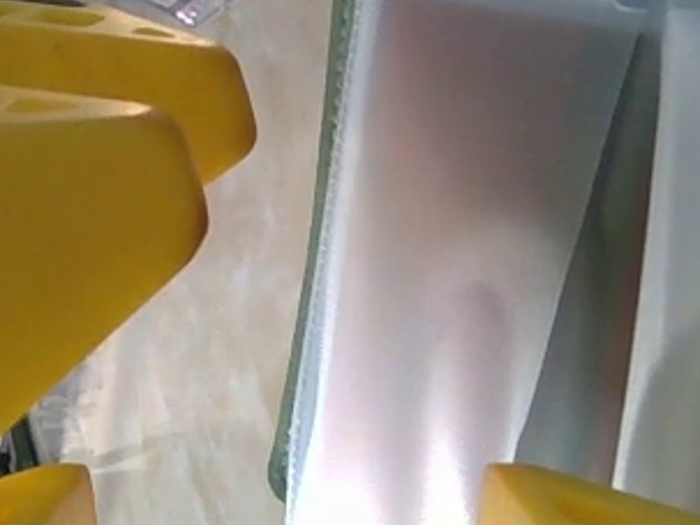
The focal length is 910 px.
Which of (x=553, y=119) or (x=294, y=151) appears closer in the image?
(x=553, y=119)

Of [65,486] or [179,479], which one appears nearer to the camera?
[65,486]

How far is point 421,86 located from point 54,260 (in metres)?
0.058

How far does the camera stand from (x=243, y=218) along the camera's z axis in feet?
0.716

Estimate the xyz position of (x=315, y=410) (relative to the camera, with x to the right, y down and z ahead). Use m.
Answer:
(-0.006, 0.022, 0.142)

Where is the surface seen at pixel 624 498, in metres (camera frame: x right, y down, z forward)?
(0.024, 0.021, 0.085)

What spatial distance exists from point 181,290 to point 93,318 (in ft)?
0.593

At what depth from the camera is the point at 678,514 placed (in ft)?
0.268

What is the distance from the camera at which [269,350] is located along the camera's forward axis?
0.668 feet

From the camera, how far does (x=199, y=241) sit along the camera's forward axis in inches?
3.61

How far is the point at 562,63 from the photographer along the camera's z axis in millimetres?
100

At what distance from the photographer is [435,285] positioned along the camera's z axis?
11.9 cm

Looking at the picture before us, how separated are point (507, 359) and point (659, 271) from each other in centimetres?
2.4

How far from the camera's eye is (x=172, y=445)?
0.882 ft

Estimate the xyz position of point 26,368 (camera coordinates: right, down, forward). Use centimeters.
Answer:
(-2.9, 0.9, 8.1)

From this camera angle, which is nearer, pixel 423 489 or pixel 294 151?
pixel 423 489

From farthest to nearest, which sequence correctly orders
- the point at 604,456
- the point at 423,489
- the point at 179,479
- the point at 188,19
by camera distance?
the point at 179,479 → the point at 188,19 → the point at 423,489 → the point at 604,456

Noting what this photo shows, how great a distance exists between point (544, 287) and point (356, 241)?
35 mm

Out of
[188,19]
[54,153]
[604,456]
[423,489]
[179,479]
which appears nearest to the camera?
[54,153]

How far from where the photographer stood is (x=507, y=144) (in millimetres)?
108

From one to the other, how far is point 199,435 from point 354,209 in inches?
5.27

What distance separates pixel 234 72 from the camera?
120mm

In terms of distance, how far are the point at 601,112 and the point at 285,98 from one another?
0.108 meters
